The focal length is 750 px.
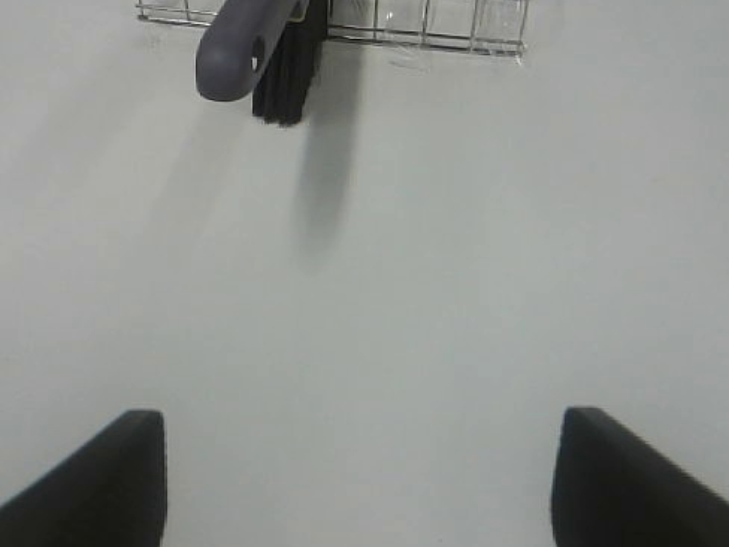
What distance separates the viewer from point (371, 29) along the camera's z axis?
583mm

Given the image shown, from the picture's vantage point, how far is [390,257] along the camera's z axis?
1.453ft

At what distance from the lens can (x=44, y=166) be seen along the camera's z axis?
1.573 feet

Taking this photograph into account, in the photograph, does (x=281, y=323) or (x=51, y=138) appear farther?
(x=51, y=138)

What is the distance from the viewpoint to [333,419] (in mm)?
377

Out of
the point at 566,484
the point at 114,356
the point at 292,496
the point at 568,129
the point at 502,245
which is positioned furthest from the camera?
the point at 568,129

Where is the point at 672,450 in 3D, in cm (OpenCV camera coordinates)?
(15.3, 8.8, 37.5)

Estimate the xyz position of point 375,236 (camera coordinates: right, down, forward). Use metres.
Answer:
(0.007, -0.022, 0.453)

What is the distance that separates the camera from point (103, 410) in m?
0.38

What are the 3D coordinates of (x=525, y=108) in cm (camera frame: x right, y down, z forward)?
(11.4, -11.7, 53.1)

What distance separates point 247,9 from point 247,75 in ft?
0.12

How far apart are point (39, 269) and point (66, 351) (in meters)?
0.06

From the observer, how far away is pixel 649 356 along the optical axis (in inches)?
16.06

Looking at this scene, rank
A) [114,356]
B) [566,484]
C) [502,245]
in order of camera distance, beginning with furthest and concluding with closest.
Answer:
[502,245] > [114,356] > [566,484]

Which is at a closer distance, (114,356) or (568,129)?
(114,356)

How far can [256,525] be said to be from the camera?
34.4 centimetres

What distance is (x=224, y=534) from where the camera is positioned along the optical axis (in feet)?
1.12

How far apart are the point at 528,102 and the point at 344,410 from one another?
0.910 ft

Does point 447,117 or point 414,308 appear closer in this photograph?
point 414,308

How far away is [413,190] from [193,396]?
192 mm

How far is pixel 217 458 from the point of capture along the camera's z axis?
363mm

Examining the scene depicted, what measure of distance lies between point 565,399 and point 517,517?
70mm

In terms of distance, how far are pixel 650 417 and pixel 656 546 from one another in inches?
12.63
